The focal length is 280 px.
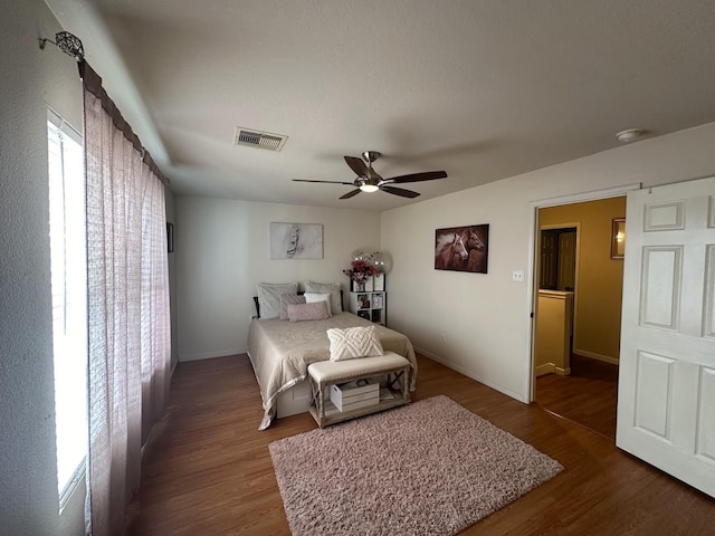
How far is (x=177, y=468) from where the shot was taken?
6.66 feet

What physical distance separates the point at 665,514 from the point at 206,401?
3663mm

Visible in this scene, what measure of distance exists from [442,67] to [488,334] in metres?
2.90

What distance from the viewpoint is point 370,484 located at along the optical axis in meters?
1.85

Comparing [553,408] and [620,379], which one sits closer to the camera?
[620,379]

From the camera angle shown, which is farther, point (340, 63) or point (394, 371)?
point (394, 371)

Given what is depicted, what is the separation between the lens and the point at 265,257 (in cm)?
450

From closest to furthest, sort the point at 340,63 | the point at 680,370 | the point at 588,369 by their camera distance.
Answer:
the point at 340,63 → the point at 680,370 → the point at 588,369

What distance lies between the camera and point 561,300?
366 cm

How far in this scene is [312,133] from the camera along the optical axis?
201cm

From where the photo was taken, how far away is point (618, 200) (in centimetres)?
386

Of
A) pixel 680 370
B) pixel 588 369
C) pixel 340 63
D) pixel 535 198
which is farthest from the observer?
pixel 588 369

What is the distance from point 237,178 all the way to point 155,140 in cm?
101

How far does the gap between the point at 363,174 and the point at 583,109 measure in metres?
1.40

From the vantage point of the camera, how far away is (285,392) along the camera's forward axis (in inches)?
106

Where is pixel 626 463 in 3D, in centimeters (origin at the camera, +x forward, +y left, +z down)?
(208, -199, 145)

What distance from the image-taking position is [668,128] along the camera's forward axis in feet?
6.25

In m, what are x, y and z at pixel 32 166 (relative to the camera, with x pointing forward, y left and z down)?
(0.94, 1.09, -0.34)

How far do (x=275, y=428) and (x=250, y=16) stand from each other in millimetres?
2815

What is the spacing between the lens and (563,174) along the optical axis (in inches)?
103

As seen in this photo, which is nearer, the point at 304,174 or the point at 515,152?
the point at 515,152

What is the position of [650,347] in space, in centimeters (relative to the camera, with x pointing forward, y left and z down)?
(207, -216, 59)

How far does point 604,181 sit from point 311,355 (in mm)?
2961
